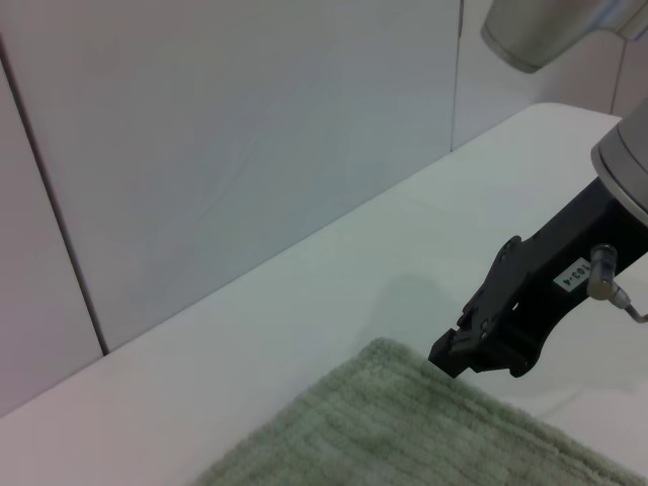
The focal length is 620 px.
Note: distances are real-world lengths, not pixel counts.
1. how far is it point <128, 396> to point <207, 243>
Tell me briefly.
They're about 12 cm apart.
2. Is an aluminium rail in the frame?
no
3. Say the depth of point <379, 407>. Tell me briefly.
36 cm from the camera.
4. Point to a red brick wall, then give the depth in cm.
I'd need a view that shows the red brick wall, and this one doesn't.
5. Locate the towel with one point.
<425, 435>
